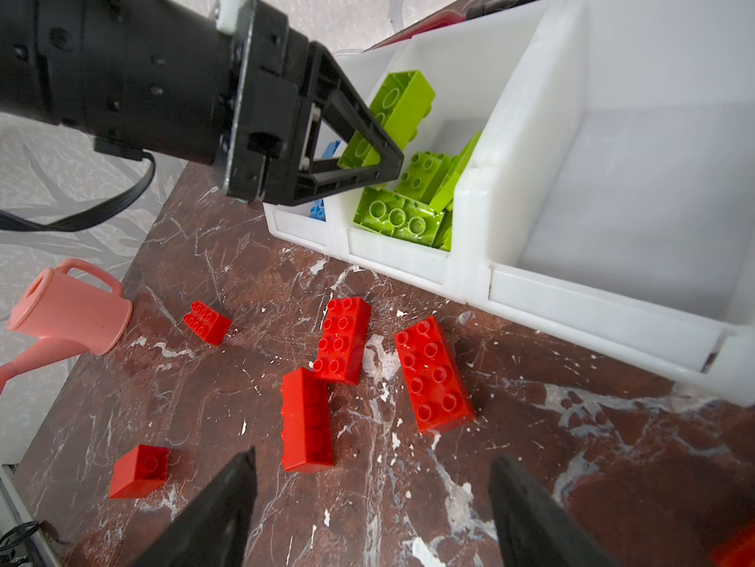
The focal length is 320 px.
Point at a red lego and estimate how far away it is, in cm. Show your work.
Pixel: (440, 400)
Edges: (407, 384), (456, 367)
Span in pixels = √((456 − 407)² + (384 − 367)²) = 52 px
True span ≈ 3.2 cm
Distance from the camera = focal length × true span ÷ span in pixels = 320 × 3.2 ÷ 52 = 19.7 cm
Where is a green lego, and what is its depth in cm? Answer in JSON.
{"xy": [402, 103], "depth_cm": 20.0}
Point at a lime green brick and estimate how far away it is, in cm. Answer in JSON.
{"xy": [443, 197], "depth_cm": 21.9}
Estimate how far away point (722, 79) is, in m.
0.181
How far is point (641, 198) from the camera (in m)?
0.194
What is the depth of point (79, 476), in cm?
40.7
